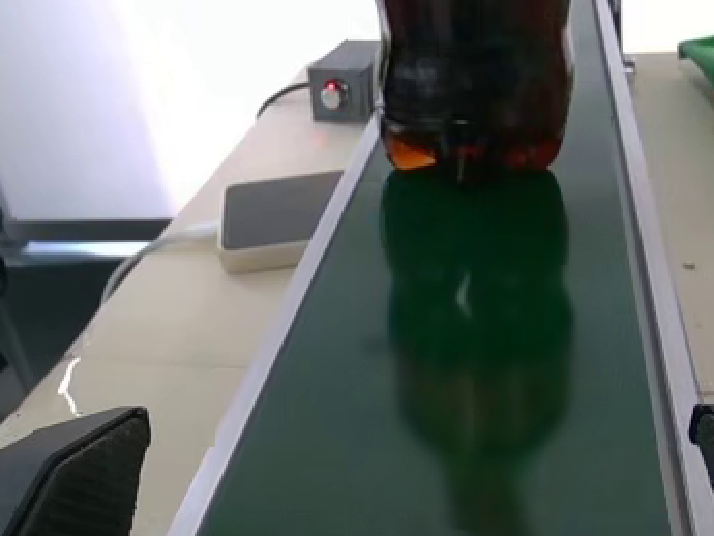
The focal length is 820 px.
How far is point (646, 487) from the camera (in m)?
0.136
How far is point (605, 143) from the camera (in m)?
0.268
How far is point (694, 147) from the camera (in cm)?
43.5
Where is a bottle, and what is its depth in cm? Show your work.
Position in the image: (472, 7)
Opposite edges: (379, 13), (568, 13)
Apparent span = 568 - 379 = 189 px
Real span ~ 5.4 cm
Depth = focal length * real span / apparent span = 820 * 5.4 / 189 = 23.4 cm
